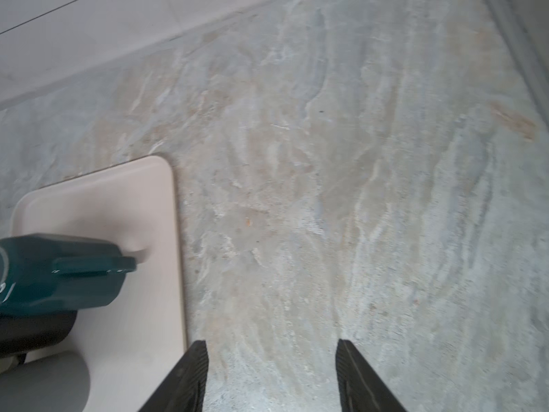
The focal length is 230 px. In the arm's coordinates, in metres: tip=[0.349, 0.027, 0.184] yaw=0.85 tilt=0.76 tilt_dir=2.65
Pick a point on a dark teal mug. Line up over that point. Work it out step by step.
Dark teal mug: at (33, 273)
Where the gripper would land: (304, 310)
Gap right in the image ≈ -0.244 m
Gap up in the image ≈ 0.033 m
Image right, in the arm's axes = (cos(yaw), sin(yaw)) = (cos(0.85), sin(0.85)) = (0.660, 0.751)
Image up, in the arm's axes = (-sin(yaw), cos(yaw)) = (-0.751, 0.660)
Move = gap right * image right + gap up * image up = -0.244 * (0.660, 0.751) + 0.033 * (-0.751, 0.660) = (-0.186, -0.161) m
New position = tip + move = (0.349, 0.027) + (-0.186, -0.161) = (0.163, -0.134) m
Distance to move = sqrt((-0.186)^2 + (-0.161)^2) = 0.246 m
Lined up before the move (within 0.02 m)? 0.246 >= 0.02, so no
